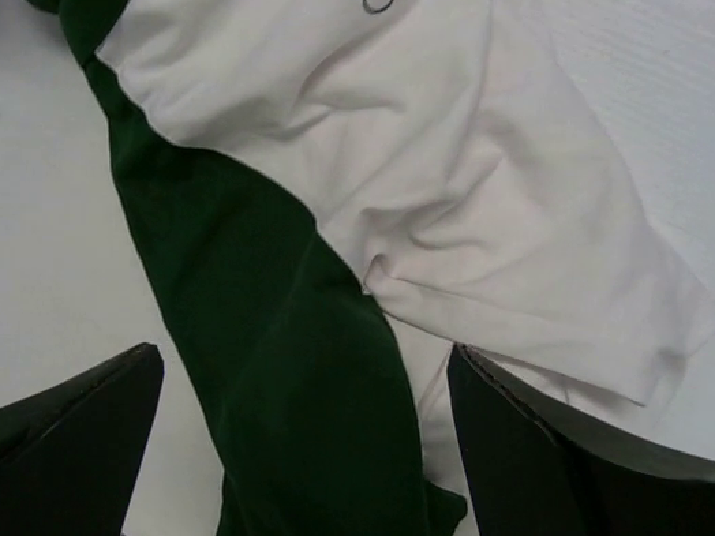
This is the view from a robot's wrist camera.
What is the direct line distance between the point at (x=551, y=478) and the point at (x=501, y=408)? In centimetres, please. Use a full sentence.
The direct distance between the point at (x=551, y=478) and the point at (x=501, y=408) works out to 2.4cm.

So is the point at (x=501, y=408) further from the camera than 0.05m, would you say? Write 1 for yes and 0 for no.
1

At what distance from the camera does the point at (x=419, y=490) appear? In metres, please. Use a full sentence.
The range from the camera to the point at (x=419, y=490) is 0.220m.

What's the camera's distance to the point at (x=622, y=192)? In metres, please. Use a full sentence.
Relative to the camera, the point at (x=622, y=192) sits at a depth of 0.237m.

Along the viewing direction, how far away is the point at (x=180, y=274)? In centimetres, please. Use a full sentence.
The distance from the camera to the point at (x=180, y=274) is 29.3cm.

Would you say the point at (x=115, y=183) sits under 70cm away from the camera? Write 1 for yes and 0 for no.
1

